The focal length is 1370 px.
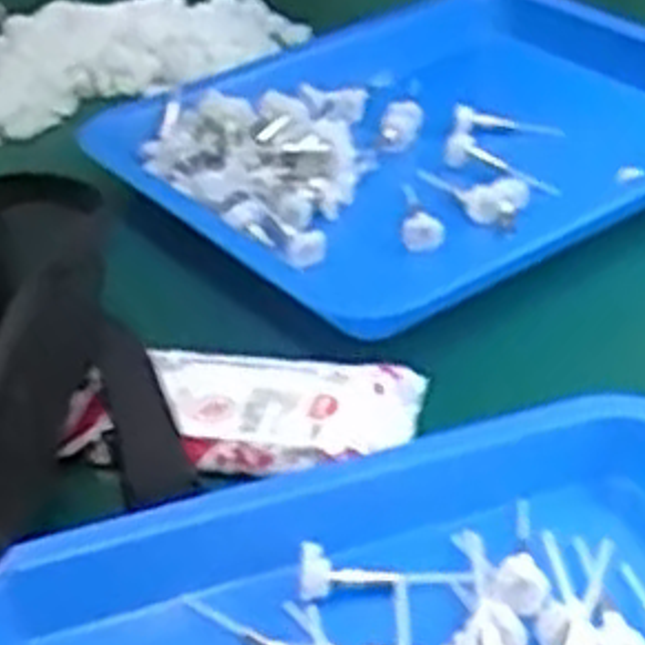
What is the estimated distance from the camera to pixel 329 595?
0.484 m

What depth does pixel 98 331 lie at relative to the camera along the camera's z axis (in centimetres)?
59.7

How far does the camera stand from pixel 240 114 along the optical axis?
2.502ft

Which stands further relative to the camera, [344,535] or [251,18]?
[251,18]

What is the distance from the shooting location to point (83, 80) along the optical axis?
0.839 meters

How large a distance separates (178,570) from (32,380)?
99mm

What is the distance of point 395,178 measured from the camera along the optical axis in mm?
735

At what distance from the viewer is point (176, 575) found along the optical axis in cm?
49.1

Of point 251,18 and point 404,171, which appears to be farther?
point 251,18

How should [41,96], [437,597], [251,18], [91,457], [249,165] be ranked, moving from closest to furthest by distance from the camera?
[437,597] < [91,457] < [249,165] < [41,96] < [251,18]

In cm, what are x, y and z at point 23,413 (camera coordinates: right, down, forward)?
(-11.1, 3.4, 52.0)

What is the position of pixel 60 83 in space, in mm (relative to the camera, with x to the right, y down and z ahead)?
(-156, -143, 828)

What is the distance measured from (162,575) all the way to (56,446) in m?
0.086

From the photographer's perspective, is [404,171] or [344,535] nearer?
[344,535]

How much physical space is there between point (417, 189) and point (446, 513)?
0.255 metres

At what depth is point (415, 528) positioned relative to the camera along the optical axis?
512 mm

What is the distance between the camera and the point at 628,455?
51.6 cm

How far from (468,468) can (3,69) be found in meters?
0.462

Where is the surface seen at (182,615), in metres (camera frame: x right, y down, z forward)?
(-0.048, 0.102, 0.486)

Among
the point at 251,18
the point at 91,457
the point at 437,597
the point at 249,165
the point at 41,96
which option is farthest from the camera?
the point at 251,18

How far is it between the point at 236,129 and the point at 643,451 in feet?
1.080

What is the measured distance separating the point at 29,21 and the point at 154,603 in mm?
542

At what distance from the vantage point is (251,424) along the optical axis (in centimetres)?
55.8
